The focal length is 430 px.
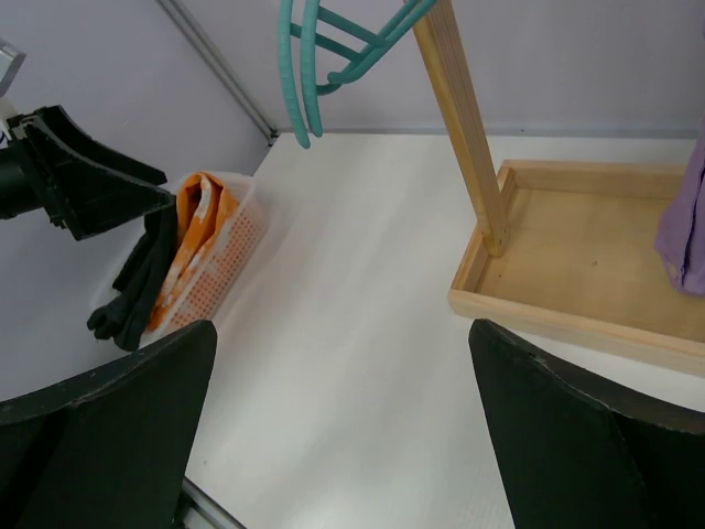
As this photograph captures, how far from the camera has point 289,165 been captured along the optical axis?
95.3 centimetres

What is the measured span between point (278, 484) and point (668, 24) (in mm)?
745

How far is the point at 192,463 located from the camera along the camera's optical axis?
0.654m

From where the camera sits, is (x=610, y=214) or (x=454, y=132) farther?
(x=610, y=214)

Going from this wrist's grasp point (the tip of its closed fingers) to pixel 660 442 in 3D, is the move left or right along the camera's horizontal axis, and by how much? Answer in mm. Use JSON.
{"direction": "right", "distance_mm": 47}

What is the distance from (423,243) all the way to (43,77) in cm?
69.0

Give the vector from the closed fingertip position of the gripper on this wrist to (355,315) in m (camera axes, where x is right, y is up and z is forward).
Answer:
(0.008, -0.053, 0.513)

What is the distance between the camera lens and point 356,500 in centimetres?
51.9

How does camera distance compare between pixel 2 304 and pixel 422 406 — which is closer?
pixel 422 406

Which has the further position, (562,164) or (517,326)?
(562,164)

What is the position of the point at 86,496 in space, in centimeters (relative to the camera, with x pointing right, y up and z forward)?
(-4.9, -4.2, 7.8)

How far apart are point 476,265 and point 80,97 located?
2.440 feet

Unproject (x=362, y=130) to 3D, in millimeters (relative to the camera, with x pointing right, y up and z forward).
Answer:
(23, 293, 919)

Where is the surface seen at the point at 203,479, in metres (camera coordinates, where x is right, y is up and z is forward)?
(-0.220, -0.312, 0.631)

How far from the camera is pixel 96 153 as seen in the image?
438 millimetres

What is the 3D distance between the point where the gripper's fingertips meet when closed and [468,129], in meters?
0.357

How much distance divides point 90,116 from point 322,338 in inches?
23.40

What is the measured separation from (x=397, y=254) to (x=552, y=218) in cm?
23.1

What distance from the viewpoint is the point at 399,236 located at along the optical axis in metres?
0.707

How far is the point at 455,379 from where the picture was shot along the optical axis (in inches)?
21.38

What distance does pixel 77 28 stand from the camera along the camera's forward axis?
738 millimetres

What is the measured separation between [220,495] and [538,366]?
0.627m

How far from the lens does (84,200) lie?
358 mm

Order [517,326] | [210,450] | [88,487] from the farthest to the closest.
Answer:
[210,450] → [517,326] → [88,487]

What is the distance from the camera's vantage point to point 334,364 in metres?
0.634

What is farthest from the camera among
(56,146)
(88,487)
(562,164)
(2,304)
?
(2,304)

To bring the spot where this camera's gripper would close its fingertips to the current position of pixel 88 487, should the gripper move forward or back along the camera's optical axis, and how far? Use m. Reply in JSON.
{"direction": "back", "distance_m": 0.070}
